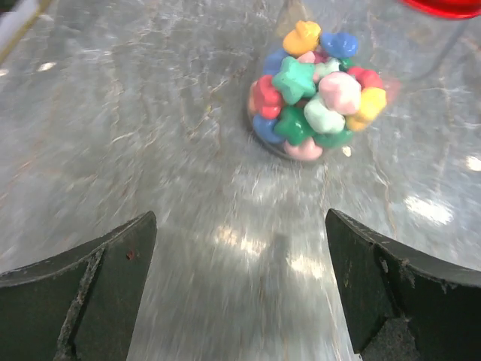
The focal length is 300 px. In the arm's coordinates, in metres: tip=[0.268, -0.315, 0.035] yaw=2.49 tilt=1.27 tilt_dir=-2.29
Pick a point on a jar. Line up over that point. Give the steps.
Jar: pixel (333, 68)
Going straight down, the gripper lands at: (233, 229)
Offset right in the picture ≈ 0.046 m
Offset up in the picture ≈ 0.079 m
Picture right, in the arm's axes = (cos(yaw), sin(yaw)) = (cos(2.49), sin(2.49)) = (-0.795, 0.606)
Picture up, in the arm's axes = (-sin(yaw), cos(yaw)) = (-0.606, -0.795)
Move = offset right · picture right + offset up · picture up = 0.046 · (-0.795, 0.606) + 0.079 · (-0.606, -0.795) = (-0.084, -0.035) m
New position = tip + move = (0.268, -0.315) + (-0.084, -0.035) = (0.184, -0.350) m
Distance to move = √((-0.084)² + (-0.035)²) = 0.091 m
Lined up already (within 0.02 m)? 0.091 ≥ 0.02, so no
